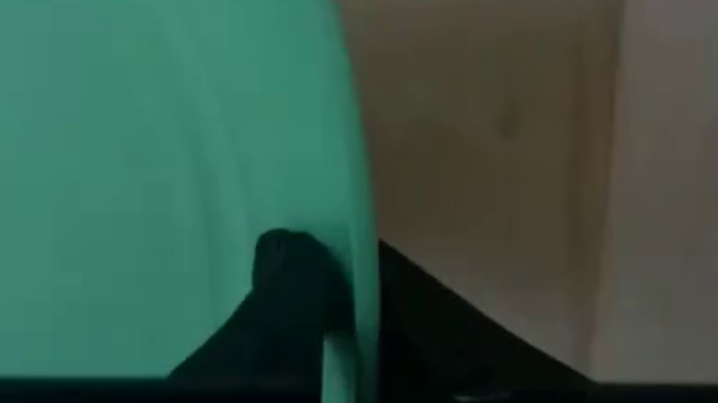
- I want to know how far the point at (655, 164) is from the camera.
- Around 12.5 cm.
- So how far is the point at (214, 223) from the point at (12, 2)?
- Around 6.2 cm.
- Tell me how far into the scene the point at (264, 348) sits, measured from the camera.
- Around 6.6 cm.
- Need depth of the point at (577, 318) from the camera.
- Around 13.2 cm.
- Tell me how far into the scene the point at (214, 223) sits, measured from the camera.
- Around 12.1 cm.
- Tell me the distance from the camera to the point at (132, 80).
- Around 11.7 cm.
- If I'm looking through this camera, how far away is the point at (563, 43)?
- Around 11.9 cm.
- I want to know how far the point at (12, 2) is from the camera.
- Around 11.3 cm.
